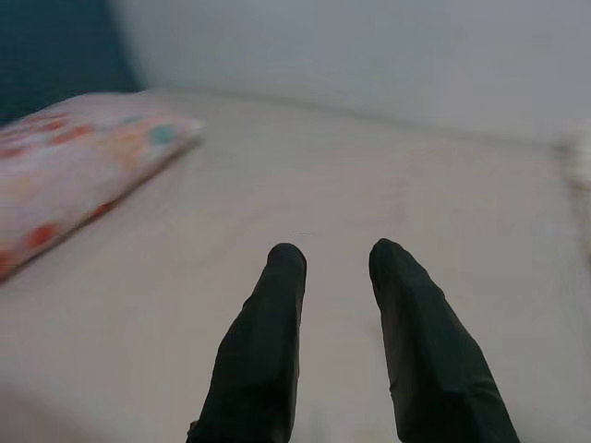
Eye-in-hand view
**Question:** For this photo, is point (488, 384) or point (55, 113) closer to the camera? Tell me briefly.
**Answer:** Point (488, 384), by the look of it.

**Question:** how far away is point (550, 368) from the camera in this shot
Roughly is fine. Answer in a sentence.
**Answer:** Its depth is about 0.47m.

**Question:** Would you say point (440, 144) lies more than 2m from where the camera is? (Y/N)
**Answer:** N

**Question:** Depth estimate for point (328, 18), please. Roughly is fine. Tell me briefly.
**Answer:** Roughly 0.88m.

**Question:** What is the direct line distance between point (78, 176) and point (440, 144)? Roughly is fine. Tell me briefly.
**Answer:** Close to 0.76m.

